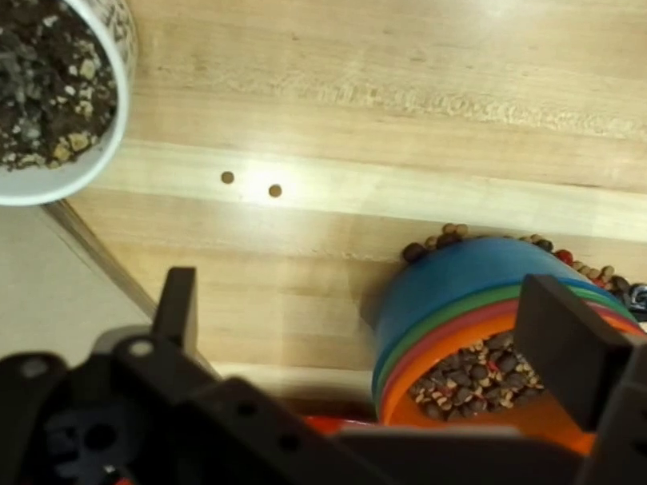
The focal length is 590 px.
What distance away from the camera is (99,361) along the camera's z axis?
11.3 centimetres

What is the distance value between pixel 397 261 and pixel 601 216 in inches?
3.84

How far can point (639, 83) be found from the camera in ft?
0.849

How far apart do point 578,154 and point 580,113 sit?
0.066ft

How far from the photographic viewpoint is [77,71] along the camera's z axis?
0.182 metres

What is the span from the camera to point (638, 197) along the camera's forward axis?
0.966 ft

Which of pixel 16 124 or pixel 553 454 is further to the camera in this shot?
pixel 16 124

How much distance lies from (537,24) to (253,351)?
0.667 feet

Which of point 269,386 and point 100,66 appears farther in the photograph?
point 269,386

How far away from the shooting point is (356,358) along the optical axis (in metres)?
0.331

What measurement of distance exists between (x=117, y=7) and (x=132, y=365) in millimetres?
137

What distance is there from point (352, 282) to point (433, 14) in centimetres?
13.1

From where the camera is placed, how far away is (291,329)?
0.311 metres

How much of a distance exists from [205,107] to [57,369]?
15.5cm

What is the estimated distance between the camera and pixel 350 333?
12.54 inches

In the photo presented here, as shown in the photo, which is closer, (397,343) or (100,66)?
(100,66)

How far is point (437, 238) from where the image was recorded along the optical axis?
29.0 centimetres

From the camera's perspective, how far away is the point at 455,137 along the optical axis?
0.260 metres

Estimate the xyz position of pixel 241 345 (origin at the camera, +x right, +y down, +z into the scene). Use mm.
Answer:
(-44, 55, 313)

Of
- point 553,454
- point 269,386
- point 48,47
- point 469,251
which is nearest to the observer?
point 553,454

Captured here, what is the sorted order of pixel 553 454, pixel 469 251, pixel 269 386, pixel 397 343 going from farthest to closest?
1. pixel 269 386
2. pixel 469 251
3. pixel 397 343
4. pixel 553 454

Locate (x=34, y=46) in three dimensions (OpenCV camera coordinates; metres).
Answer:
(-0.091, -0.062, 0.175)

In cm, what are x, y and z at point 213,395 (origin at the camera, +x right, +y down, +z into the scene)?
(-1.7, 2.4, 9.2)
